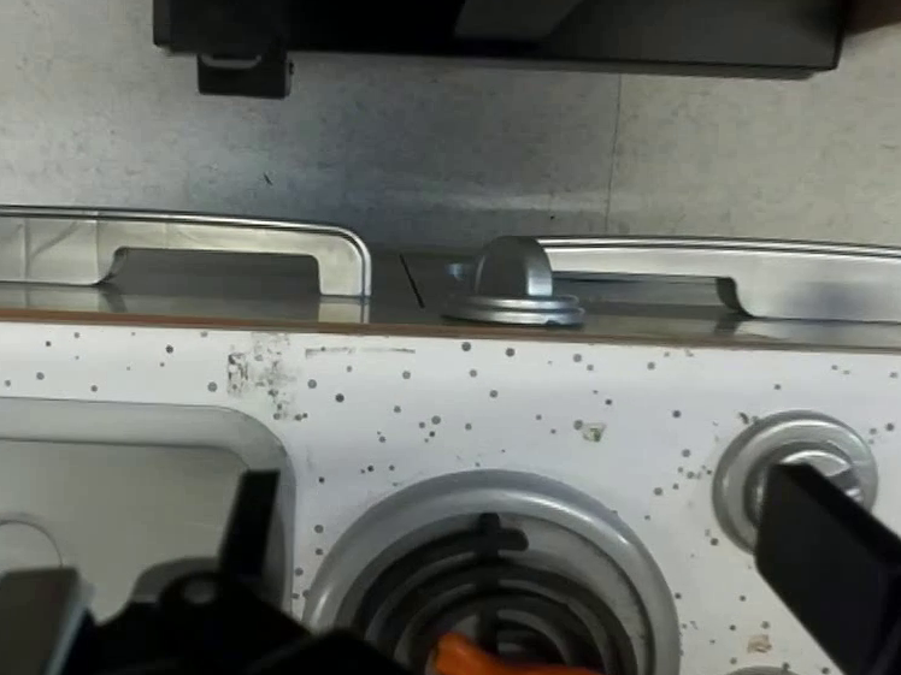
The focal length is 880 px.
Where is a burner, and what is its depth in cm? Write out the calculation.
Pixel: (465, 587)
Edges: (364, 594), (606, 604)
Size in the image = √((606 − 364)² + (604 − 594)²) = 242 px
Real size ≈ 7.8 cm
Depth = focal length × real size / size in the image = 880 × 7.8 / 242 = 28.4 cm
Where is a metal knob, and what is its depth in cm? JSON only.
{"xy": [796, 437], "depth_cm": 28.0}
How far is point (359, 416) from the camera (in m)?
0.29
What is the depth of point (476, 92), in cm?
79.8
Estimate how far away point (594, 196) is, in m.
0.81
